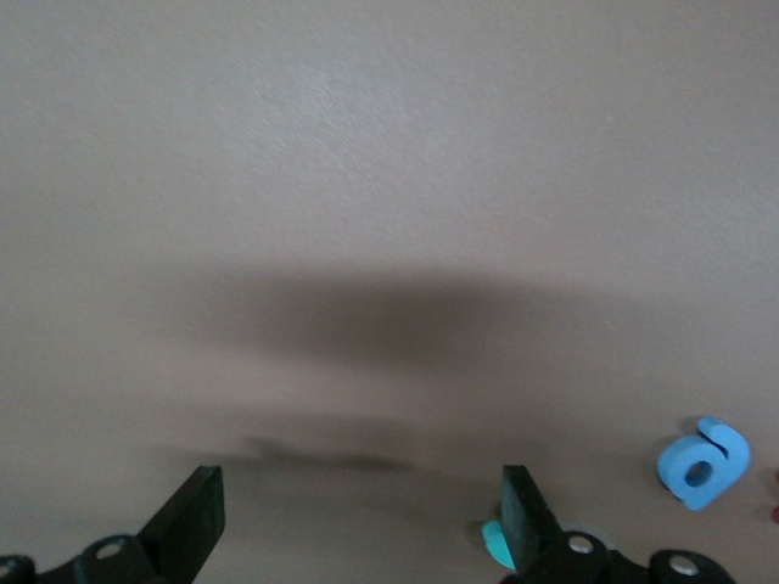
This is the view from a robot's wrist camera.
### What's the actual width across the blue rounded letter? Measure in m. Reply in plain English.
About 0.03m, judging by the image.

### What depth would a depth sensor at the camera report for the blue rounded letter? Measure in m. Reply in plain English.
0.18m.

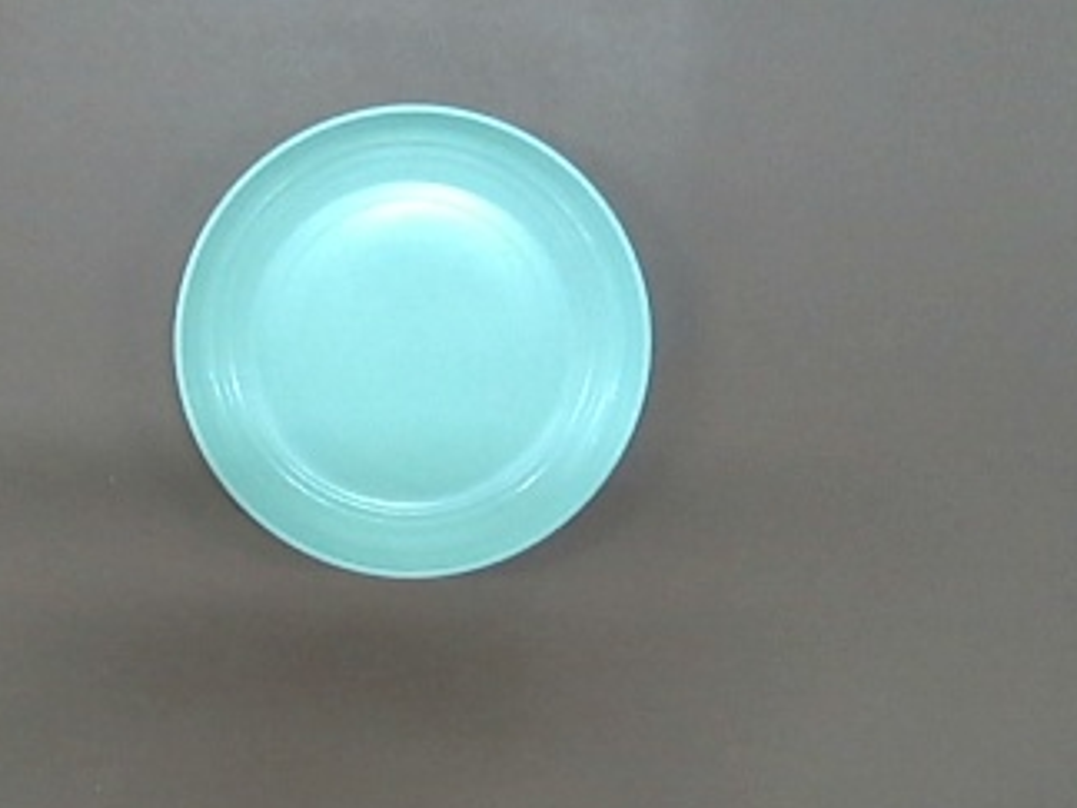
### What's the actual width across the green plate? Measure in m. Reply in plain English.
About 0.20m, judging by the image.

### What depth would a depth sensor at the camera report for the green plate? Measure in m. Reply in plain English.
0.55m.

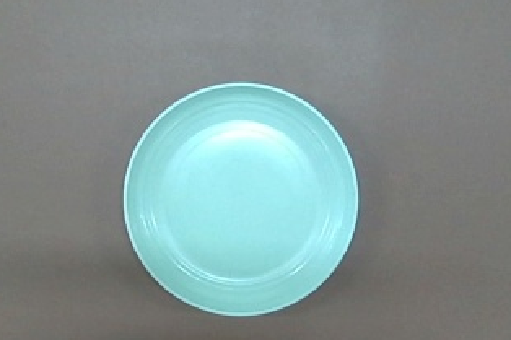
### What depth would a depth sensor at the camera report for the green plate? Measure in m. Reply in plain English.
0.55m.

